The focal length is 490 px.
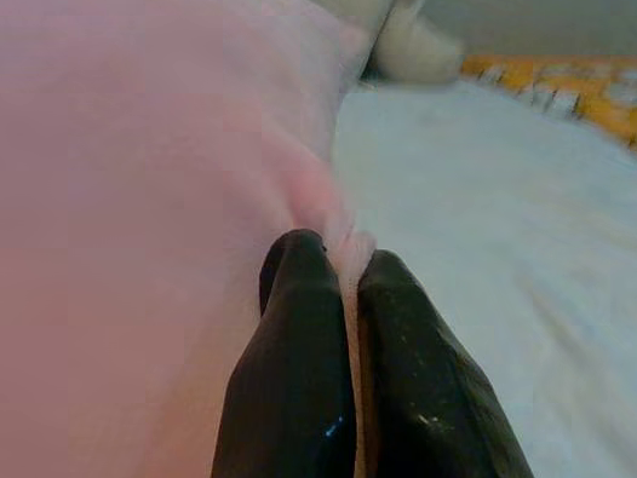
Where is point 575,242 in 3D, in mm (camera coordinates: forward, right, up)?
(509, 260, -4)

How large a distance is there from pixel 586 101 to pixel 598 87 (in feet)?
0.52

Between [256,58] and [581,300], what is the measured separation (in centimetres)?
37.3

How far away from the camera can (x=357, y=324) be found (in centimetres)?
7.6

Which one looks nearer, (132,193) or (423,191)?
(132,193)

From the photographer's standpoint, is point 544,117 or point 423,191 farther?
point 544,117

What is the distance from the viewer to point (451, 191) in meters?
0.61

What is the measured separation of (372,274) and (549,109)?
3.368 feet

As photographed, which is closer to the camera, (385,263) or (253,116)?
(385,263)

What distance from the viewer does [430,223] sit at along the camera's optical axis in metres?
0.54

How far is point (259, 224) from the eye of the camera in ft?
0.36

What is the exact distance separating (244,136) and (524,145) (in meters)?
0.77

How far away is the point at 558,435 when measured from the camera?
29.7 cm

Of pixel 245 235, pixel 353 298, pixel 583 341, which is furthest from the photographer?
pixel 583 341

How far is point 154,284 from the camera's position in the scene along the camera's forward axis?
0.11 m

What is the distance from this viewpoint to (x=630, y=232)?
53.0 centimetres

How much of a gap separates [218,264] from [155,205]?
22 millimetres

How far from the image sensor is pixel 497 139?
0.82m

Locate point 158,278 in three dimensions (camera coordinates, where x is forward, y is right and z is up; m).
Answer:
(0.107, -0.035, -0.009)

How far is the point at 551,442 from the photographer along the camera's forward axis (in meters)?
0.29

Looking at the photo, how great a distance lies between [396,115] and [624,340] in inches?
24.44

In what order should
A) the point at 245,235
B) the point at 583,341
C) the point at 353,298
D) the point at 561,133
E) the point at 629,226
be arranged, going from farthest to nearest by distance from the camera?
the point at 561,133, the point at 629,226, the point at 583,341, the point at 245,235, the point at 353,298

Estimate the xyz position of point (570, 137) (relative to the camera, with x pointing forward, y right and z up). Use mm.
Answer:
(829, 418, 169)
